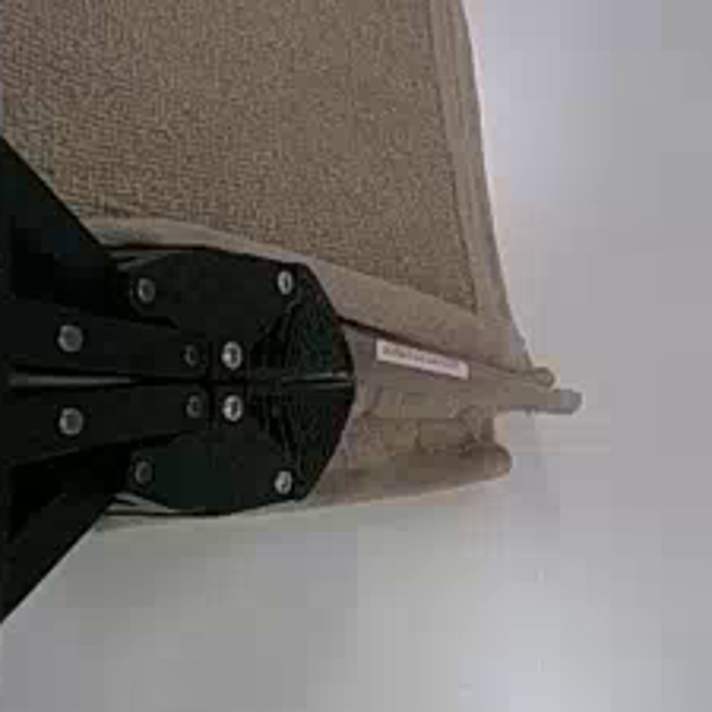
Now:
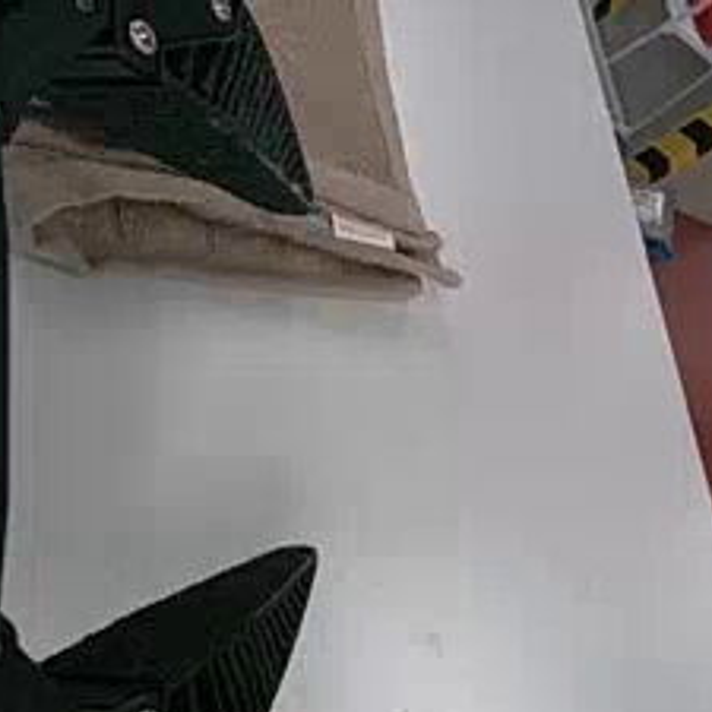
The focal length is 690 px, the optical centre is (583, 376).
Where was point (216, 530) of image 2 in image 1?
out of view
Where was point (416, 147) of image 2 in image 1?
[515, 235]
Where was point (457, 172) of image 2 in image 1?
[564, 259]
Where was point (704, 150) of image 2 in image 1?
out of view
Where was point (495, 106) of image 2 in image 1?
[613, 164]
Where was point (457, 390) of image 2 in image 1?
[551, 546]
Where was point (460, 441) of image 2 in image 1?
[552, 613]
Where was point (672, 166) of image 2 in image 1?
out of view
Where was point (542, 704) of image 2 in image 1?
out of view
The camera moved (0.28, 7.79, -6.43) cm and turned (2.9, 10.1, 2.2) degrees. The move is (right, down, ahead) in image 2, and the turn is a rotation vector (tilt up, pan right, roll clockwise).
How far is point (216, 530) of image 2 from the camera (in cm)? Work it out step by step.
In image 1: out of view, so can't triangulate
Depth by eye ≈ 22.9 cm
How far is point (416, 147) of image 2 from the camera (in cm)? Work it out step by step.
In image 1: (515, 235)
Lens distortion: small
Without the rotation = (515, 235) rotated by (-2.9, -10.1, -2.2) degrees = (385, 272)
Shift in y = 272 - 147 = 125 px
Pixels from centre = 272 - 376 = -104 px
Depth = (focal length · move down - pixels from centre · move ahead) / shift = (690 · 7.79 - (-104) · (-6.43)) / 125 = (5375.1 - 668.72) / 125 = 4706.38 / 125 = 37.7 cm
